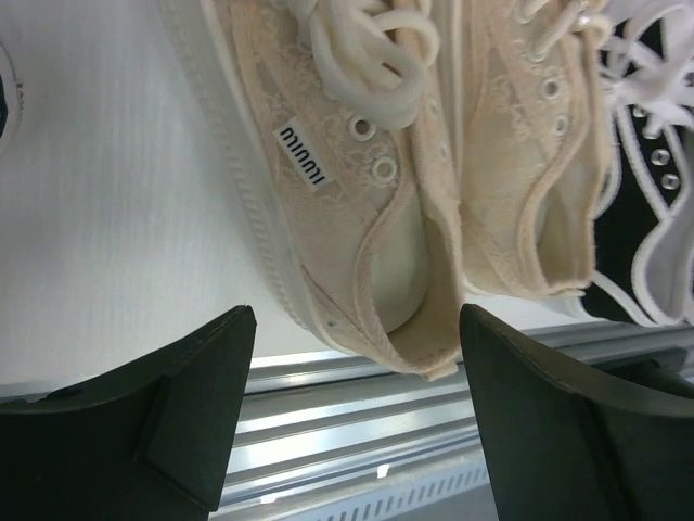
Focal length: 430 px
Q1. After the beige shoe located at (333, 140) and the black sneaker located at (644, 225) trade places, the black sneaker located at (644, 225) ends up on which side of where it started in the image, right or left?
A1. Left.

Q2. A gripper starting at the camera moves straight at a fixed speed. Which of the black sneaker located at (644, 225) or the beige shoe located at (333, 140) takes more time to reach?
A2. The black sneaker.

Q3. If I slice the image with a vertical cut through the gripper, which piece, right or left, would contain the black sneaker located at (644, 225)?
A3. Right.

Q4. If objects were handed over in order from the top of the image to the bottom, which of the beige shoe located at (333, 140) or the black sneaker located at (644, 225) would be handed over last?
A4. The black sneaker.

